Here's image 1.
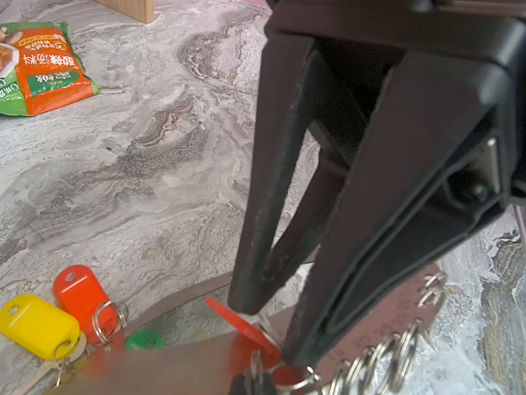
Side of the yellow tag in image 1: left.
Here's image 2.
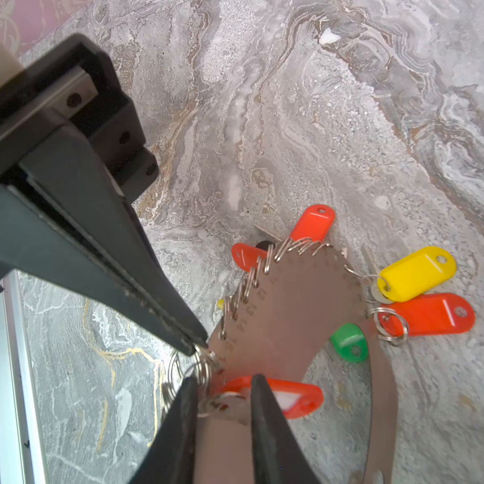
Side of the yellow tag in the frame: right.
